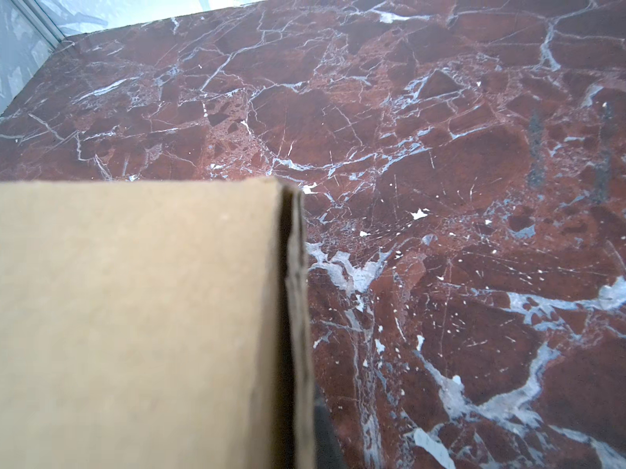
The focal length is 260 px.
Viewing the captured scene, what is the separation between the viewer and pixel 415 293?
211mm

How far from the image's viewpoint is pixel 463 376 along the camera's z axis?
0.184 meters

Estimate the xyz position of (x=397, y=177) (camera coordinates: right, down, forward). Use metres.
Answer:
(0.079, -0.050, 0.259)

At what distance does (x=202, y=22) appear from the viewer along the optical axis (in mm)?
461

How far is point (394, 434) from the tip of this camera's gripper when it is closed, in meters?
0.123

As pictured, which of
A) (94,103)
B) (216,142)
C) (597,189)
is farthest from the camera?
(94,103)

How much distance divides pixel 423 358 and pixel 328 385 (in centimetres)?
6.9

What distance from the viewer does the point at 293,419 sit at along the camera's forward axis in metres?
0.063

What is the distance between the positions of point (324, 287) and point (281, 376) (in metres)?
0.160

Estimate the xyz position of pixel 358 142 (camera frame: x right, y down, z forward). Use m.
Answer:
(0.047, -0.091, 0.286)

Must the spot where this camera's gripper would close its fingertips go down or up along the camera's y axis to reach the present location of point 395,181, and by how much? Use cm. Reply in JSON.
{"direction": "up", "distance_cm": 9.8}

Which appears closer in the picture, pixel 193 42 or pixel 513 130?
pixel 513 130

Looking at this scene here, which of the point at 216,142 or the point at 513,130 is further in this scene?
the point at 216,142

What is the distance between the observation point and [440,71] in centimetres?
31.4

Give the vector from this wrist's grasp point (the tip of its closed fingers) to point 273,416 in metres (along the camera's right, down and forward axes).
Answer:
(0.000, -0.014, -0.037)

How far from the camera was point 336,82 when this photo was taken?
1.090ft

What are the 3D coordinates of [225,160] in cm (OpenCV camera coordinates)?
(-10.4, -8.2, 30.4)

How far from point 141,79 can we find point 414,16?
419 millimetres

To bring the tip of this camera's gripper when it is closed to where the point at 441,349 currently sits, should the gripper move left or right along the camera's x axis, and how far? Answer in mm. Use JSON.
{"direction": "right", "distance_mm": 98}

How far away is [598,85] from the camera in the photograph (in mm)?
273

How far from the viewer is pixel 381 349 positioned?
19.7 centimetres

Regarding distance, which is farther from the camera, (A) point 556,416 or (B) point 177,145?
(B) point 177,145

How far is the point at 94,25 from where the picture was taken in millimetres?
549

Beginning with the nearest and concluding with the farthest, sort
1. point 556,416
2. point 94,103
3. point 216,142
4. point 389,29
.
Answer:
1. point 556,416
2. point 216,142
3. point 389,29
4. point 94,103

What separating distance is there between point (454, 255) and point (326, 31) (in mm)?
345

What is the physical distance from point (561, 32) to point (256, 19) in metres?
0.401

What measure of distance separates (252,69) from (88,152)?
0.258 meters
